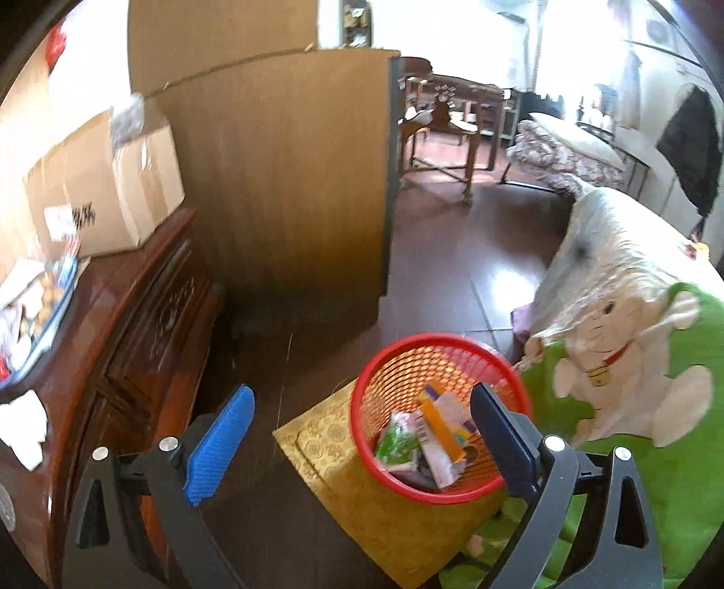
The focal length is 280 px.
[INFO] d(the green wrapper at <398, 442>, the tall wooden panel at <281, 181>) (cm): 52.4
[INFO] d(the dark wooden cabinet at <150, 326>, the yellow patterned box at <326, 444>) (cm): 36.1
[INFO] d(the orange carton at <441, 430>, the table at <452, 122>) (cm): 146.7
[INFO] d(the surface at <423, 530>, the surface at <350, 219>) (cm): 61.0
